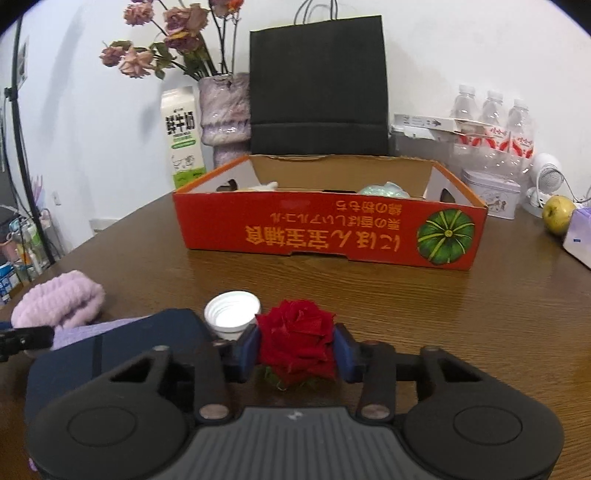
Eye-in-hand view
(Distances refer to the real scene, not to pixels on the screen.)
Between the point at <437, 283> and the point at <168, 54>, how far is it?
Answer:
64.6 cm
What is the depth value of the small tin @ <491, 194>?
Answer:
35.1 cm
If I'm looking through this camera, how far away is the open orange box @ <325, 232>?
Answer:
25.5 cm
Compare the depth of the black paper bag @ <317, 92> and the white cap @ <232, 308>; which is closer to the camera?
Answer:
The white cap
depth from camera for the point at <333, 98>
Answer:
39.1 cm
What's the depth to the milk carton @ <183, 140>?
Answer:
47.5 cm
what's the real distance the milk carton @ <183, 140> to the open orange box @ <325, 232>
Answer:
40.1 cm
